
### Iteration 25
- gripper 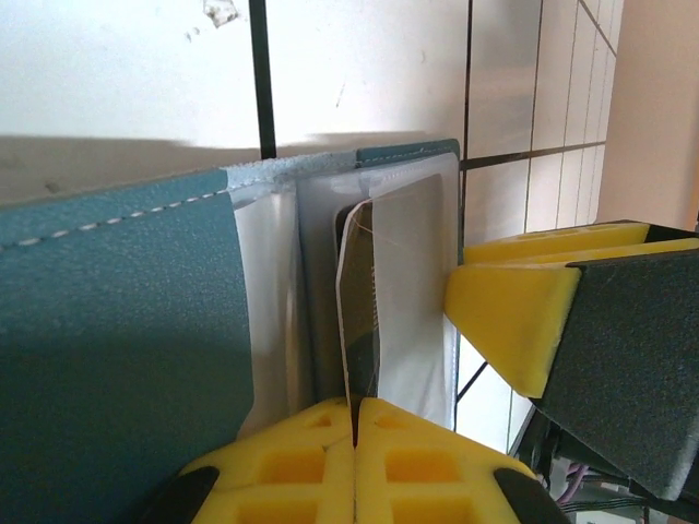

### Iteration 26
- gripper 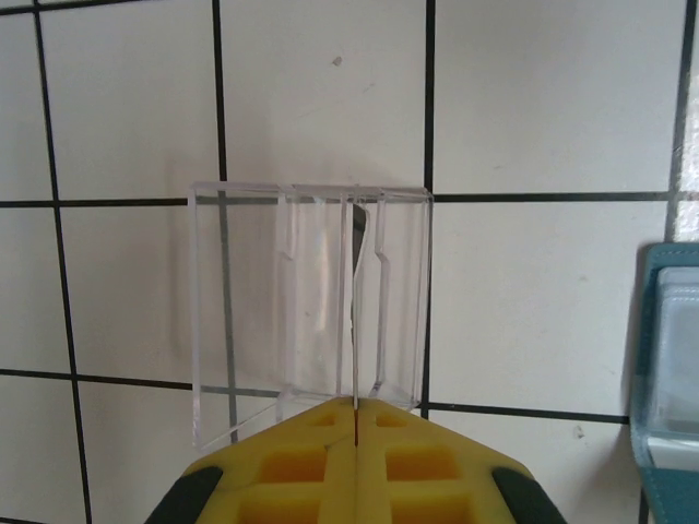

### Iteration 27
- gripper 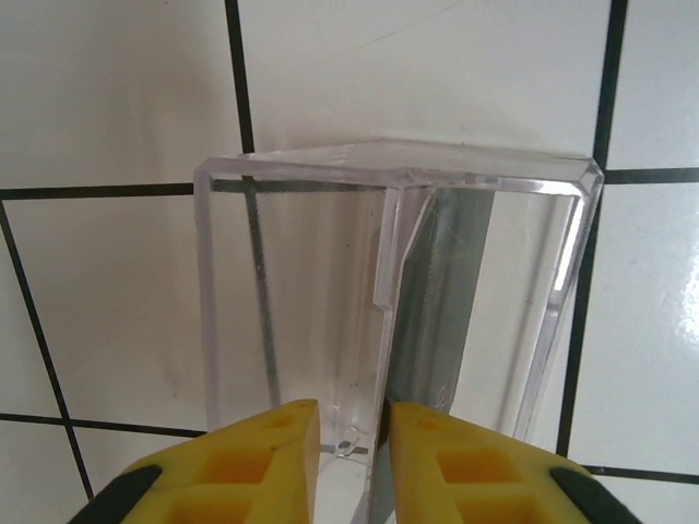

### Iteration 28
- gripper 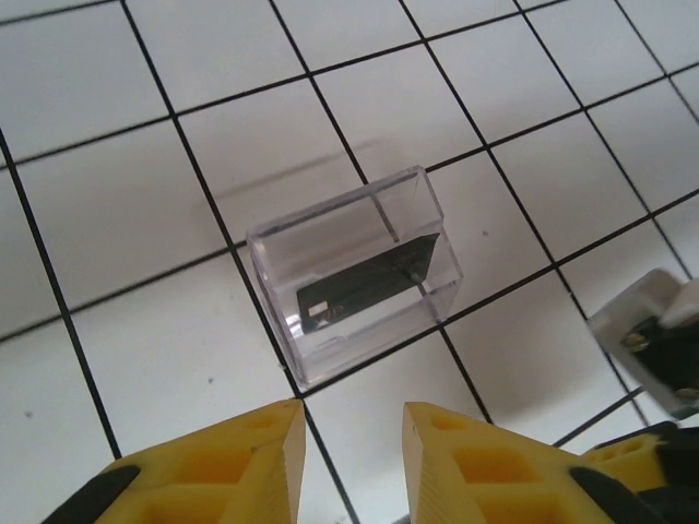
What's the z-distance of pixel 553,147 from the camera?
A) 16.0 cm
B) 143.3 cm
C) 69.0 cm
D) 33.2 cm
D)

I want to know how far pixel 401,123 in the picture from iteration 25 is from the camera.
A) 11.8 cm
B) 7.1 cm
A)

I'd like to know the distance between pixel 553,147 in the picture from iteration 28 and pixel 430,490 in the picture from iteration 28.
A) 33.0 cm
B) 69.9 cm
A)

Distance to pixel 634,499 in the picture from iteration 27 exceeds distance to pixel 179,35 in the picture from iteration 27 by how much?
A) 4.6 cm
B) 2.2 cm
B)

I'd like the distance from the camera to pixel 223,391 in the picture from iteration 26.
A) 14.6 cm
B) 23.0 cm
B)

